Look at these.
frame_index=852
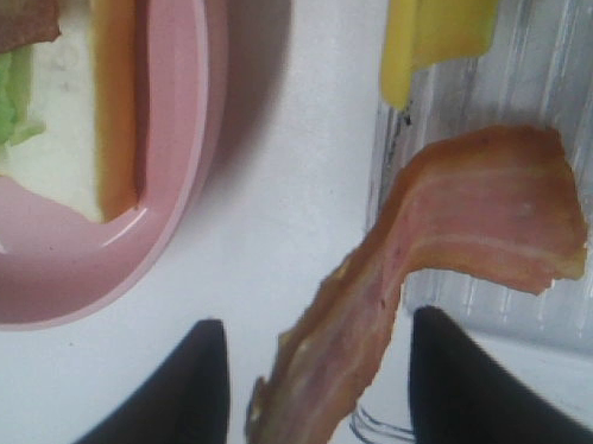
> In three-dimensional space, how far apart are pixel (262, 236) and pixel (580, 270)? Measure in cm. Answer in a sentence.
It comes to 10.1 cm.
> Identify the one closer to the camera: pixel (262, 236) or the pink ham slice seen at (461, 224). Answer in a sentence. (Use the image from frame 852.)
I'd say the pink ham slice seen at (461, 224).
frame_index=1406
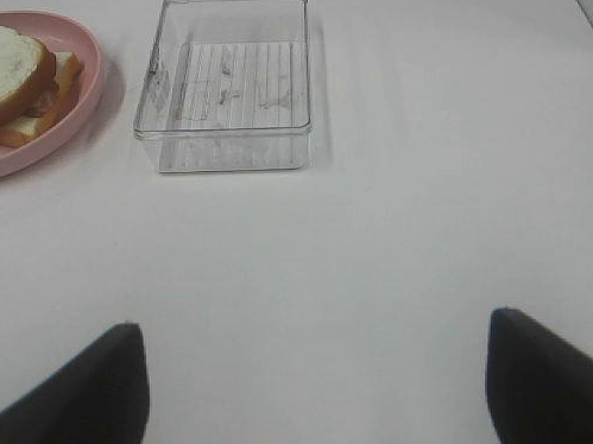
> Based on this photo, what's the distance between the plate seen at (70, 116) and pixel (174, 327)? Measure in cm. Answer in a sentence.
I'd say 20.2 cm.
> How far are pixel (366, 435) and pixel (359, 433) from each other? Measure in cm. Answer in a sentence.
That's roughly 0.4 cm.
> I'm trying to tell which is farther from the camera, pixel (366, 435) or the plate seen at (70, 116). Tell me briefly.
The plate seen at (70, 116).
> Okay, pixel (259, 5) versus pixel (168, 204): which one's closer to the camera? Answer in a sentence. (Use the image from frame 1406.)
I'd say pixel (168, 204).
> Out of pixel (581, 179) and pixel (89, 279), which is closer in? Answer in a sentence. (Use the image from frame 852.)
Pixel (581, 179) is nearer the lens.
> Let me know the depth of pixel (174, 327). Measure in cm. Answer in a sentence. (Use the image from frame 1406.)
Pixel (174, 327) sits about 39.1 cm away.
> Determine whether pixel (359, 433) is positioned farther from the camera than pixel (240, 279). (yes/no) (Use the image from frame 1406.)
No.
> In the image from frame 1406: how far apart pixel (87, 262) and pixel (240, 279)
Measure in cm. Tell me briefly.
Somewhere around 11.1 cm.
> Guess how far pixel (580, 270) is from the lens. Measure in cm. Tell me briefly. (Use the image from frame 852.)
Estimated at 16.8 cm.
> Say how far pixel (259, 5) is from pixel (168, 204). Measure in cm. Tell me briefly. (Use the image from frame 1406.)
21.9 cm or so.
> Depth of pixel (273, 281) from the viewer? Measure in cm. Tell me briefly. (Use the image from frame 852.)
Looks like 21.3 cm.
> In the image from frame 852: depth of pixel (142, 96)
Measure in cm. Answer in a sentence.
I'd say 19.1 cm.
